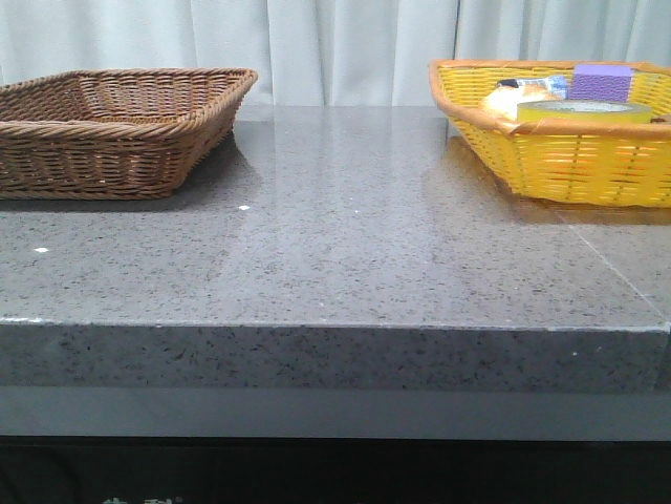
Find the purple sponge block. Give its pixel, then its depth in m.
(586, 82), 0.592 m
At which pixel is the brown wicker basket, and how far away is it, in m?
(77, 133), 0.352 m
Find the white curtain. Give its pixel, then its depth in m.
(300, 53), 0.800 m
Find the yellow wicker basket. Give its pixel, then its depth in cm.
(617, 162), 34.4 cm
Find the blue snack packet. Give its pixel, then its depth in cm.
(555, 85), 63.5 cm
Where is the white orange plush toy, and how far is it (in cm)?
(502, 101), 58.3 cm
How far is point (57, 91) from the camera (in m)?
0.605
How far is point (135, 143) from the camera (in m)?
0.361
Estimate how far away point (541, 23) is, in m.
0.799
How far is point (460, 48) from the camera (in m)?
0.800
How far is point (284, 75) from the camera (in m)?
0.813
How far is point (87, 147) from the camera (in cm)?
36.2
